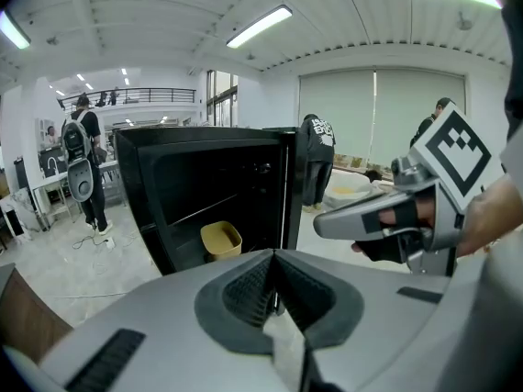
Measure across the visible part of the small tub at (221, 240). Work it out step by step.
Actual span ≈ 12.5 cm
Opposite edges: (205, 246), (240, 234)
Apparent span = √((240 - 205)² + (246 - 234)²) = 37 px
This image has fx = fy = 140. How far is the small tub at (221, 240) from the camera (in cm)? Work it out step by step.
Distance from the camera = focal length · actual span / apparent span = 140 · 12.5 / 37 = 47.3 cm
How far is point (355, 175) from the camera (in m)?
2.24
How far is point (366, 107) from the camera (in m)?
2.18
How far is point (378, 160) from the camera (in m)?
2.30
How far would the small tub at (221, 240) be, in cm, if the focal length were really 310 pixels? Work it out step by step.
Distance from the camera = focal length · actual span / apparent span = 310 · 12.5 / 37 = 104.7 cm
